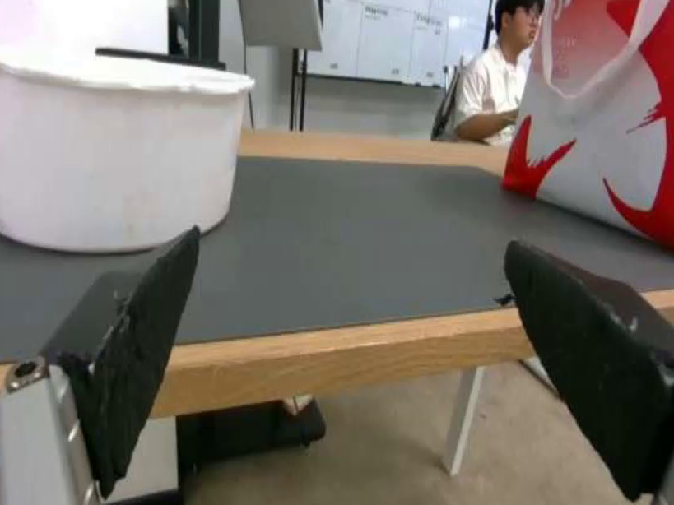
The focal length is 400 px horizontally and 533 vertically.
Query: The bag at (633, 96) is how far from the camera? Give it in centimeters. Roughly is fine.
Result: About 42 cm.
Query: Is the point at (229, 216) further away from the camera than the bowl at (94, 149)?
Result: Yep.
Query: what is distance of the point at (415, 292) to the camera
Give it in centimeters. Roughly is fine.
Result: About 30 cm.
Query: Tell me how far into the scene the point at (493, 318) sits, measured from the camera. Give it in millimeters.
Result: About 290 mm.
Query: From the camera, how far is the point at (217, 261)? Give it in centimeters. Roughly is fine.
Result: About 30 cm.
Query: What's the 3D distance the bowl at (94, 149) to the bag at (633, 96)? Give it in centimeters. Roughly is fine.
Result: About 49 cm.
